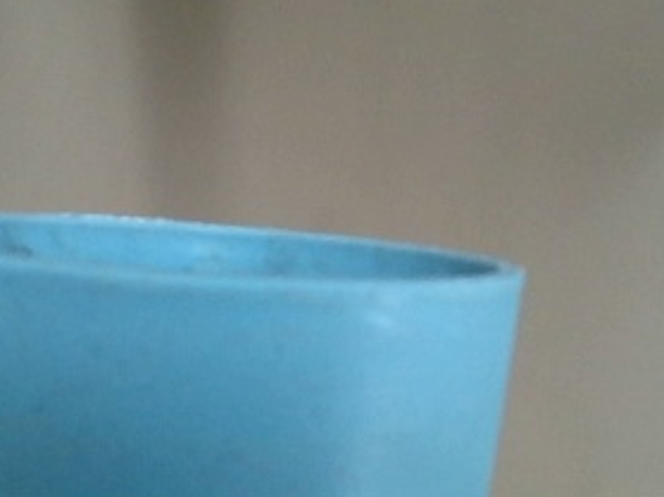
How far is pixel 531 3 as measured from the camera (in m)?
0.430

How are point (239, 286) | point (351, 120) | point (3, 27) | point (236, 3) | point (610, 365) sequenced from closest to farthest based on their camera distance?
point (239, 286) < point (3, 27) < point (236, 3) < point (351, 120) < point (610, 365)

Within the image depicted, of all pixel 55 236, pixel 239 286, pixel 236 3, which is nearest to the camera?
pixel 239 286

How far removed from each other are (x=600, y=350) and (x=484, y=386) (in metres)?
0.106

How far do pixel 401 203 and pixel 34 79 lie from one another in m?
0.171

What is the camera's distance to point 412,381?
93mm

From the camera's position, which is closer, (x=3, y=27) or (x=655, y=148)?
(x=3, y=27)

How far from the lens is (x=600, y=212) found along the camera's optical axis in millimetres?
464

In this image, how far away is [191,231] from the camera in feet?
0.487

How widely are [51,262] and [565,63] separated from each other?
39.2cm

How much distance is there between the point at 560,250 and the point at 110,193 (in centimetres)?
21.8

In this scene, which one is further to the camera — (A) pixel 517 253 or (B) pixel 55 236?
(A) pixel 517 253

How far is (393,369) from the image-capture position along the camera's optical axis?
0.298 ft

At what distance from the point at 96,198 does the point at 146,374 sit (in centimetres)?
32.2

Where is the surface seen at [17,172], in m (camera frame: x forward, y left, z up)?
(0.380, 0.132, 0.032)

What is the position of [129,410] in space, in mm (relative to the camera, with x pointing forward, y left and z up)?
(83, 19, -15)

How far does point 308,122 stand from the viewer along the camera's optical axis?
1.351ft

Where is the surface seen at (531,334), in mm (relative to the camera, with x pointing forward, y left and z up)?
(468, -98, -43)

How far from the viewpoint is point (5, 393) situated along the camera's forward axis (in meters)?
0.083

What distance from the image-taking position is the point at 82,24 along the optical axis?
0.375 meters

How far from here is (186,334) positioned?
0.271 feet

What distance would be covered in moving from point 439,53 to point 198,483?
0.359m
